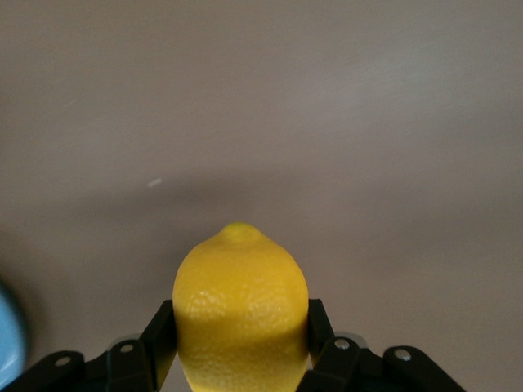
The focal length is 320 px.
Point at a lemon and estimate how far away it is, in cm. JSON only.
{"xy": [240, 296], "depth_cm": 12.9}
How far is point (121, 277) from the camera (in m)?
0.327
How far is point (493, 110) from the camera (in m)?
0.280
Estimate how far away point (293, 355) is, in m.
0.133
